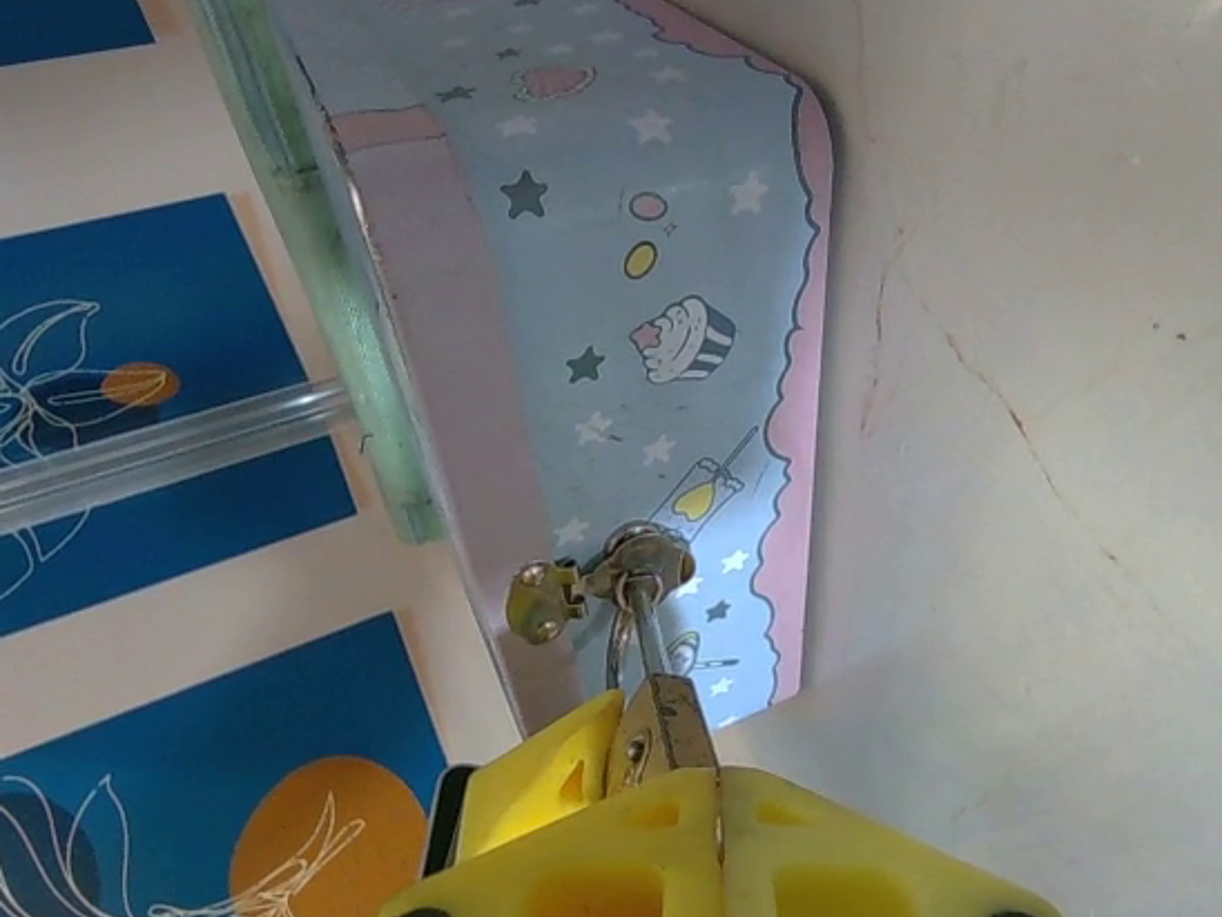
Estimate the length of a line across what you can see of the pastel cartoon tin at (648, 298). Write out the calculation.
Physical size ≈ 7.4 cm
Opposite edges: (405, 383), (829, 236)
Apparent size = √((829 - 405)² + (383 - 236)²) = 449 px
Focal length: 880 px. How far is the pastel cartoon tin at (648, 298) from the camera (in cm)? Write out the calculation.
Distance from the camera = focal length · physical size / apparent size = 880 · 7.4 / 449 = 14.5 cm
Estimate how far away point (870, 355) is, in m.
0.157
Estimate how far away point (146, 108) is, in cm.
57.5
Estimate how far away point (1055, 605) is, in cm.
13.4
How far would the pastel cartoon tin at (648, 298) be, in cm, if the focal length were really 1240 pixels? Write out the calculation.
Distance from the camera = focal length · physical size / apparent size = 1240 · 7.4 / 449 = 20.4 cm
